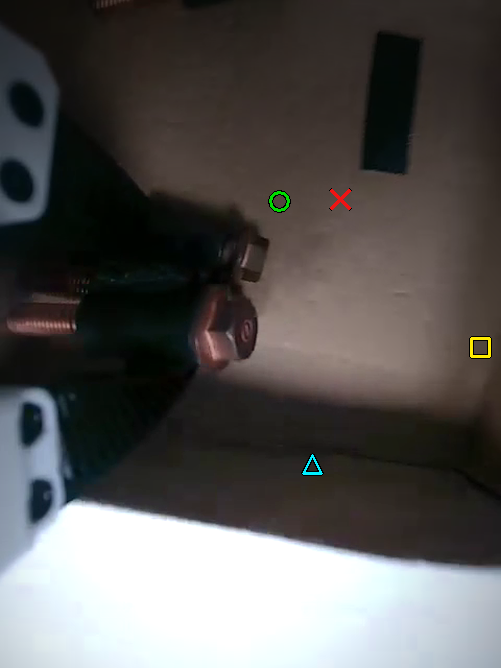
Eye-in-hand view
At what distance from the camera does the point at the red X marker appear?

17 centimeters

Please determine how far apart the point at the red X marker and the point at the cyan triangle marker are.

9 centimeters

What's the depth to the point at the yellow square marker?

18 centimeters

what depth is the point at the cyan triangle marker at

16 centimeters

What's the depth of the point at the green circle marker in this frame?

17 centimeters

